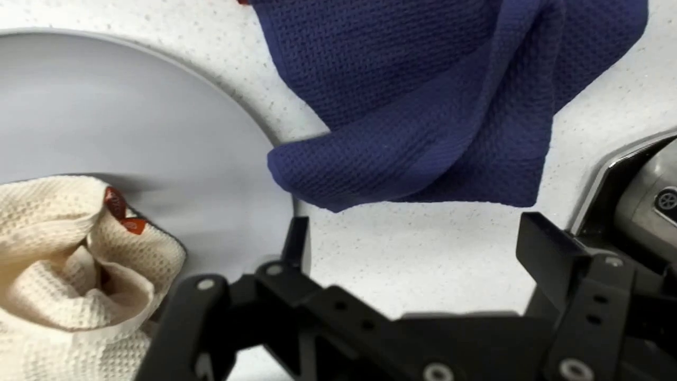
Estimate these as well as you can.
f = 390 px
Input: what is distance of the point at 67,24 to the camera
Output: That's 22.2 cm.
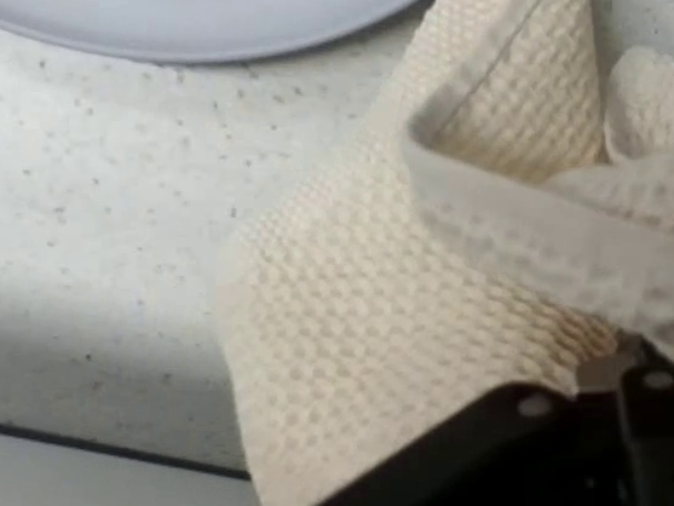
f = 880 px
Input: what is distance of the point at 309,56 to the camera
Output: That's 27.7 cm.
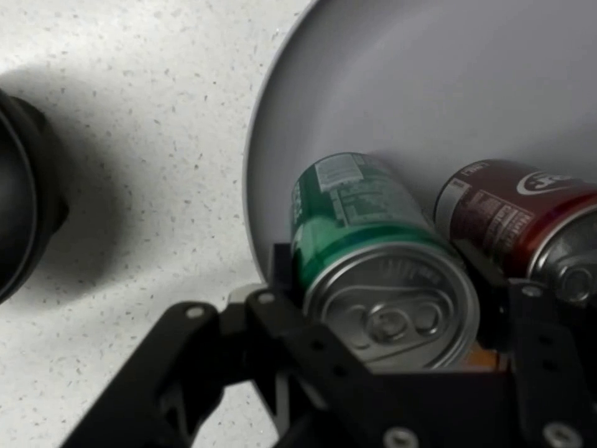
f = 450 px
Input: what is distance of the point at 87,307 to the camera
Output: That's 26.3 cm.
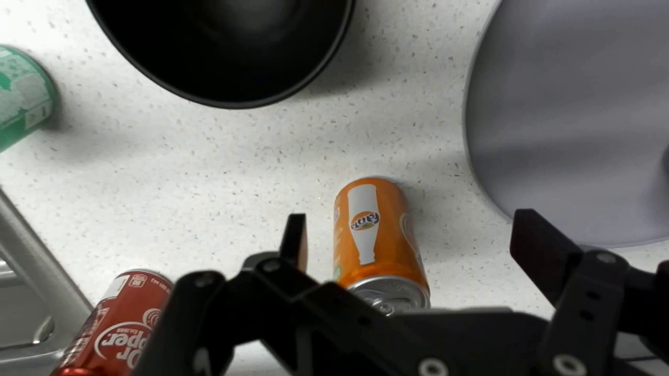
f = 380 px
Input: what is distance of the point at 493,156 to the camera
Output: That's 27.2 cm.
